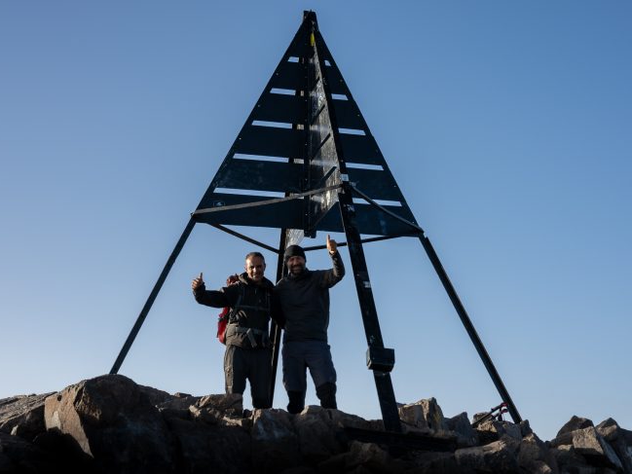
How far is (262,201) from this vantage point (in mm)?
10090

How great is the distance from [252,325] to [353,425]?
2234 millimetres

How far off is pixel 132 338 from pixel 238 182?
2663 millimetres

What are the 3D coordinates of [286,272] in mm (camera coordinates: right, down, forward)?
(-439, 526, 11408)

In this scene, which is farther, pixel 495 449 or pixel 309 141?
pixel 309 141

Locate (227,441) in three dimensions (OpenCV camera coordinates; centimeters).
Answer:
(-72, 165, 614)

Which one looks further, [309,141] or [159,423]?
[309,141]

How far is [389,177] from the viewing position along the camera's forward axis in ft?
35.3

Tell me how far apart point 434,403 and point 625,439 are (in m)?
2.75

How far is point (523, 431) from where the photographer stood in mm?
9055

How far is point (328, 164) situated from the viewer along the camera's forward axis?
9942 mm

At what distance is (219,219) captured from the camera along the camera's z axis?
10547 millimetres

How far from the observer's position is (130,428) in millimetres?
5678

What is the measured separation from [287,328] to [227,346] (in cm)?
72

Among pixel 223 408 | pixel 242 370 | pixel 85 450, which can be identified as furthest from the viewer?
pixel 242 370

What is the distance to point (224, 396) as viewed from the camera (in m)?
7.04

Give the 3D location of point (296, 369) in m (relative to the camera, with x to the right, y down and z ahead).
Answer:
(-0.22, 1.49, 8.57)

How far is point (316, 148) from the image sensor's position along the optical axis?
10580 mm

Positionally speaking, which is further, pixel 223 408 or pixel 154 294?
pixel 154 294

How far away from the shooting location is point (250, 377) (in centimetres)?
860

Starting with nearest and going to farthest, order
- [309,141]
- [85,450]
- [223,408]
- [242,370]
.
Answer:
[85,450] → [223,408] → [242,370] → [309,141]

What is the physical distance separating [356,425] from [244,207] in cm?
450

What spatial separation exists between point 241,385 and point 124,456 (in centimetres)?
307
